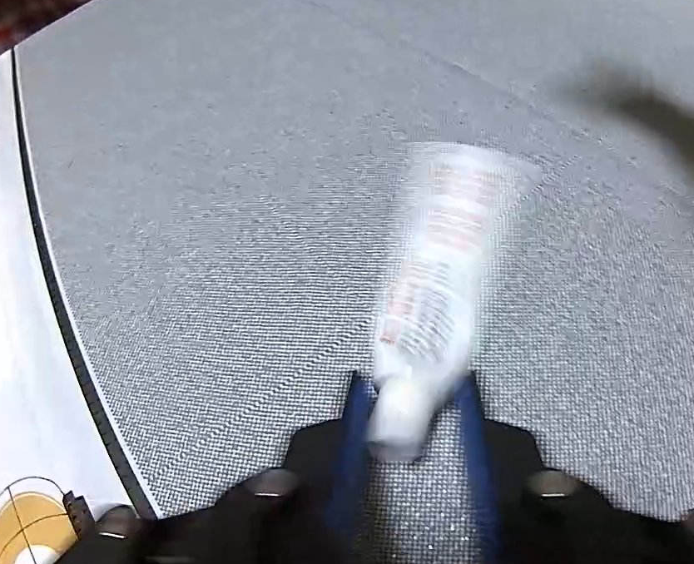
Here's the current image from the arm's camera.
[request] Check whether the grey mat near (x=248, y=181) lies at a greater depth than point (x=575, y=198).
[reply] yes
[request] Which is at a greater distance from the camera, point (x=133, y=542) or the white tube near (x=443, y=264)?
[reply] the white tube near (x=443, y=264)
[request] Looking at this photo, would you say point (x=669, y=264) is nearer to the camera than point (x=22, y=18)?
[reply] yes
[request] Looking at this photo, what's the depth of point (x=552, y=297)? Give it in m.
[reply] 0.139 m
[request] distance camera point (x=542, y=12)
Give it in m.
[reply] 0.240 m
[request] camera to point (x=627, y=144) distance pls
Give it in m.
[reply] 0.170 m
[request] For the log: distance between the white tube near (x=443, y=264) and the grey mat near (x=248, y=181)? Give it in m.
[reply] 0.083 m
